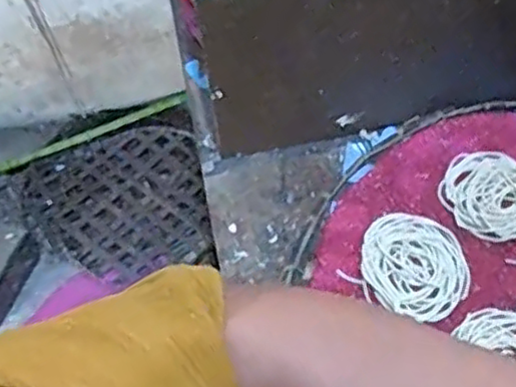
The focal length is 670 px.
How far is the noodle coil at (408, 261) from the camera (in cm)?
44.0
